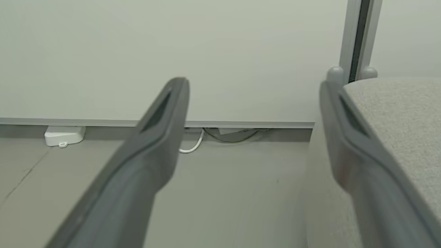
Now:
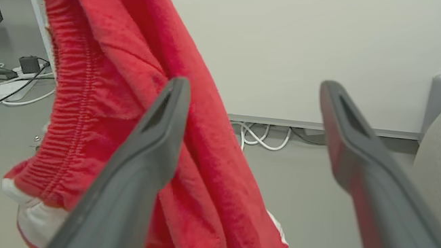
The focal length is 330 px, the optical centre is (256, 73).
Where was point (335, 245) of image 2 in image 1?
[245, 237]
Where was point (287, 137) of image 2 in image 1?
[200, 138]
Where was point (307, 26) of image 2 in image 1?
[208, 27]
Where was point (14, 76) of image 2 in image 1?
out of view
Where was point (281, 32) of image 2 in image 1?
[184, 34]
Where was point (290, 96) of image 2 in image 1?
[199, 97]
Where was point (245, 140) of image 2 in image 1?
hidden
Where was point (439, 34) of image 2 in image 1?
[329, 30]
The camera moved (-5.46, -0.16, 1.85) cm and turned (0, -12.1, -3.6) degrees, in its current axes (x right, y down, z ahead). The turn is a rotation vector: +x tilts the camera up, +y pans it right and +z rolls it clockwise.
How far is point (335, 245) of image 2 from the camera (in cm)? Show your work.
In image 1: (245, 237)
Lens distortion: small
With the camera's turn undone = (245, 237) rotated by (0, 12.1, 3.6) degrees = (305, 240)
Disparity in x = 305 - 335 = -30 px
Pixels from centre = 305 - 256 = 49 px
Depth = (focal length · move right - pixels from centre · move ahead) / disparity = (330 · (-5.46) - 49 · 1.85) / (-30) = (-1801.8 - 90.65) / (-30) = -1892.45 / (-30) = 63.1 cm
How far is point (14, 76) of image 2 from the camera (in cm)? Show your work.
In image 1: out of view, so can't triangulate
Estimated depth ≈ 126.4 cm
